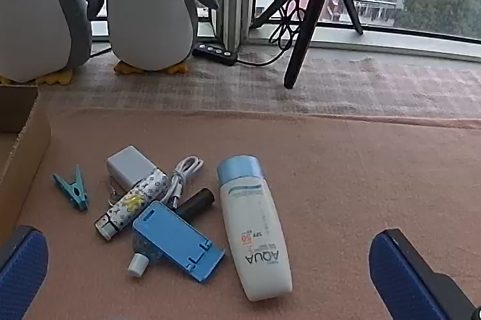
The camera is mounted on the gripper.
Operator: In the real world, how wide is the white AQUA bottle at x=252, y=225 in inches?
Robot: 1.8 inches
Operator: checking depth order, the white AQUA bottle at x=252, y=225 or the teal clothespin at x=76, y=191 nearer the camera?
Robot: the white AQUA bottle
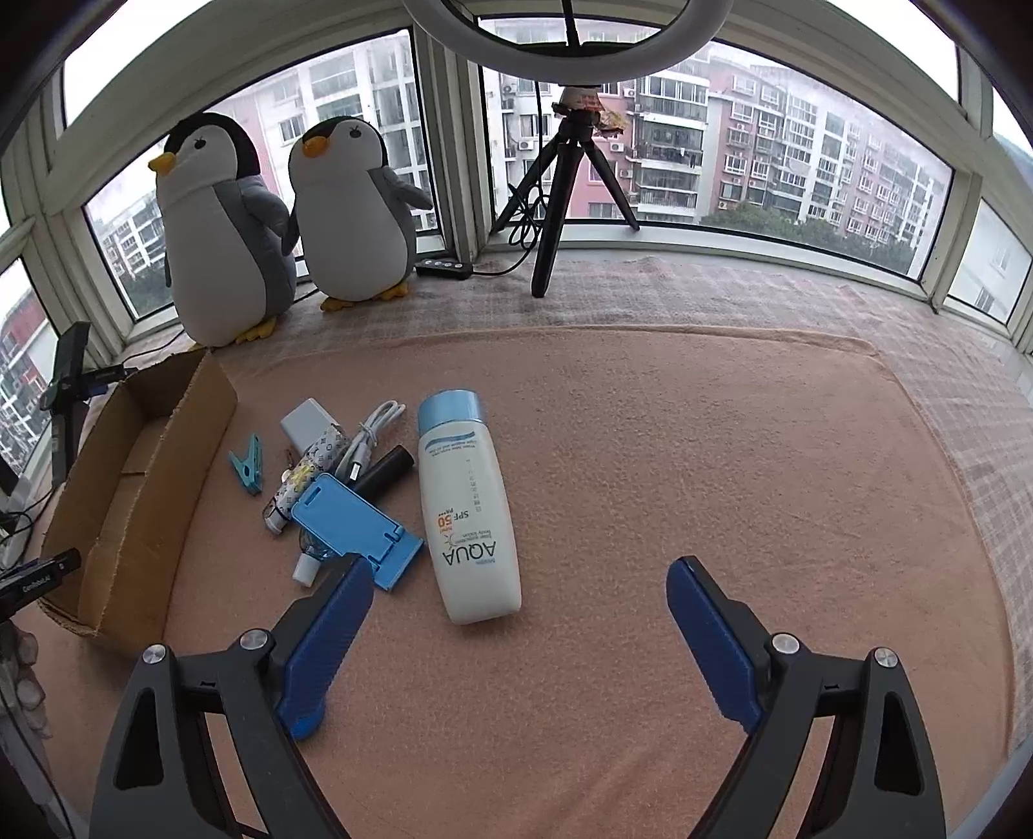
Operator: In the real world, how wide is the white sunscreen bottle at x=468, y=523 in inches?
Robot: 1.8 inches
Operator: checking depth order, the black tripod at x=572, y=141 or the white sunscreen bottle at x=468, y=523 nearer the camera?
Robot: the white sunscreen bottle
